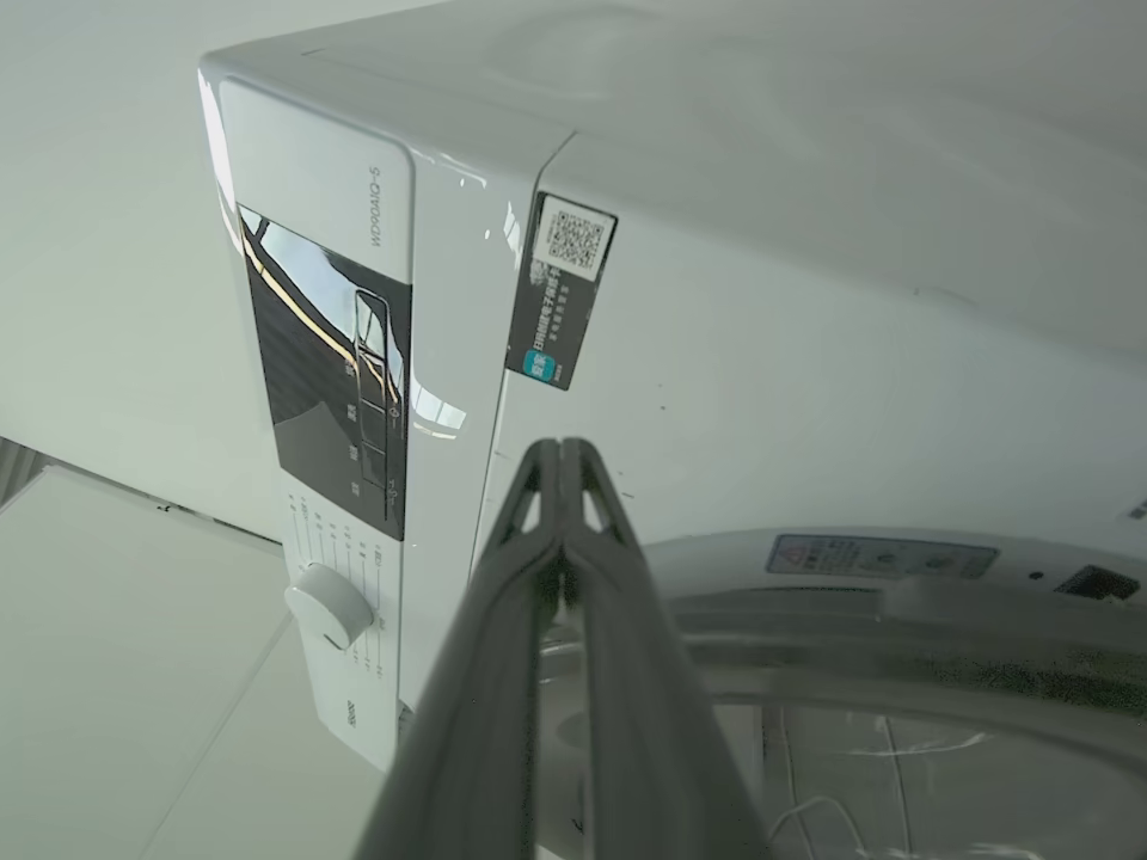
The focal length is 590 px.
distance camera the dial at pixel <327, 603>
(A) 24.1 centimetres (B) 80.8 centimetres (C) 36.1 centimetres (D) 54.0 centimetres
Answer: (C) 36.1 centimetres
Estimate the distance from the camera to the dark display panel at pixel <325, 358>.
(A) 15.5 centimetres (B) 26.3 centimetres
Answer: (B) 26.3 centimetres
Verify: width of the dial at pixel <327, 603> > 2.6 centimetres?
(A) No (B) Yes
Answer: (B) Yes
